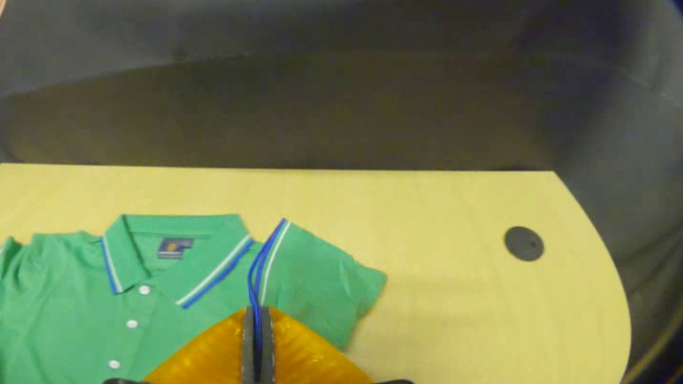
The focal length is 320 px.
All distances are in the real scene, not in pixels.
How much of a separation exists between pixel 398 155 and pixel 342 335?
25.3 centimetres

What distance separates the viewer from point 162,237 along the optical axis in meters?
0.279

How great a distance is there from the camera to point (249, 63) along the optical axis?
0.884ft

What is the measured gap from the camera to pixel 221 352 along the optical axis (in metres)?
0.090

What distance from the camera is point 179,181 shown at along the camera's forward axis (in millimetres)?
366

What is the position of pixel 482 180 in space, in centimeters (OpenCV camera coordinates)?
(19.7, -1.5, 39.3)

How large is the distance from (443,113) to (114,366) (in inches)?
16.54

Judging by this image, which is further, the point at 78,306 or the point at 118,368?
the point at 78,306

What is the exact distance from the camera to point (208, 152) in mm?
368

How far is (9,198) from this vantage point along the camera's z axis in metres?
0.289

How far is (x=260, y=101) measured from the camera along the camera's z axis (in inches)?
12.14

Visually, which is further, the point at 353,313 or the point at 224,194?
the point at 224,194

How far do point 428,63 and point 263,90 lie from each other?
0.569ft

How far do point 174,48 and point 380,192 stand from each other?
0.974ft

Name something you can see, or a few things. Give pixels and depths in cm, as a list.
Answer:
- collar (169, 254): 26.2 cm
- wooden worktop (462, 301): 24.6 cm

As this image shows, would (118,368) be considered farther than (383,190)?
No

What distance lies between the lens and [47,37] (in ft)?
0.690

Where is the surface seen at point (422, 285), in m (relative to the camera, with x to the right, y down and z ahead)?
(0.077, 0.095, 0.260)
